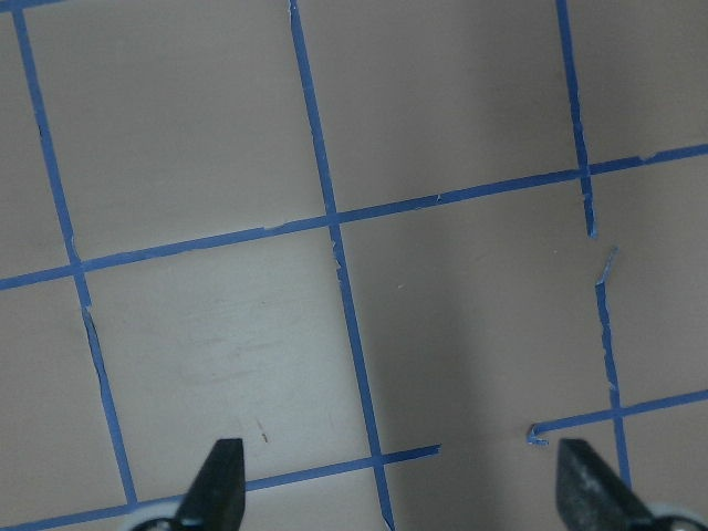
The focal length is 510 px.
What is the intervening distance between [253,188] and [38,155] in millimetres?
197

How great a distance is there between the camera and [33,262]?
474mm

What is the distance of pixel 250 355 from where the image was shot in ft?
1.61

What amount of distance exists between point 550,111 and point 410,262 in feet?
0.63

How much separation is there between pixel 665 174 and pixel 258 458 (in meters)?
0.48

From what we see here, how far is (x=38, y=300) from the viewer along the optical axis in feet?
1.57

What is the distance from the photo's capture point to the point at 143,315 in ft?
1.58

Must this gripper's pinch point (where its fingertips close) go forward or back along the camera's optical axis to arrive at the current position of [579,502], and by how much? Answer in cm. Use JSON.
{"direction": "back", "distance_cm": 3.0}

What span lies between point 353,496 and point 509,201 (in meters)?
0.33

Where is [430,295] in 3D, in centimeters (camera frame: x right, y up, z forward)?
(7.1, -2.7, 49.2)

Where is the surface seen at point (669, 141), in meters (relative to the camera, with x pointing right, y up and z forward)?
(0.297, 0.120, 0.485)

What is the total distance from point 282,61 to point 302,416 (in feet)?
1.10

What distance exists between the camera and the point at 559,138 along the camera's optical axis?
0.48 metres

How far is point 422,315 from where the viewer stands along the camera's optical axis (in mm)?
493

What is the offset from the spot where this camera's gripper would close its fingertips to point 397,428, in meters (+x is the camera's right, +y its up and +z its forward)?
(0.027, -0.101, 0.343)

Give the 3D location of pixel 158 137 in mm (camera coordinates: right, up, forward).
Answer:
(-181, 119, 469)

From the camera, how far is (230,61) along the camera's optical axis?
18.30 inches

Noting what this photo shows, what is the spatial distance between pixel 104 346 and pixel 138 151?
0.611 feet

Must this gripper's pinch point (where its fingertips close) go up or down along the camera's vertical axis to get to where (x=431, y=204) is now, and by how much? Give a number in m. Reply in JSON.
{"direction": "up", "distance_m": 0.117}

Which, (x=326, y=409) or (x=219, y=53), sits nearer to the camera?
(x=219, y=53)

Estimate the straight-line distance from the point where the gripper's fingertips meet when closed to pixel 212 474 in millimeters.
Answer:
60

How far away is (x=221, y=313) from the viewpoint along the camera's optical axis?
485mm

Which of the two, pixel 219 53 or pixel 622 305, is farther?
pixel 622 305

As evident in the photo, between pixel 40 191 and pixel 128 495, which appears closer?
pixel 40 191

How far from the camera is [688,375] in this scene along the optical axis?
508mm
